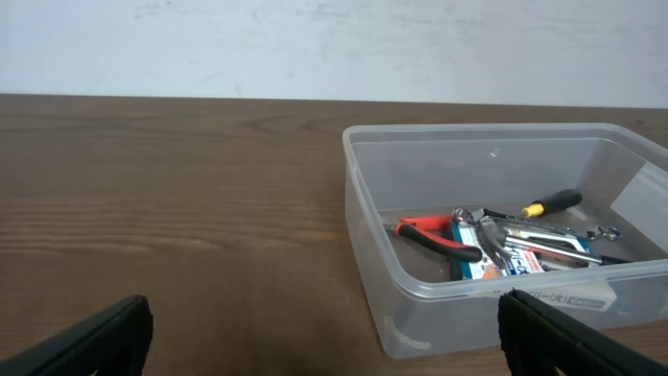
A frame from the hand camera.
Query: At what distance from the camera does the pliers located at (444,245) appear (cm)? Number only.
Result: 30.1
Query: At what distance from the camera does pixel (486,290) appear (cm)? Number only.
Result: 18.3
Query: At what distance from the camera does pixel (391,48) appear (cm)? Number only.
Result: 55.6
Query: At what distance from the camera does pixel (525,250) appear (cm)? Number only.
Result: 30.8
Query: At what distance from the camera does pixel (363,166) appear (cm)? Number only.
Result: 33.5
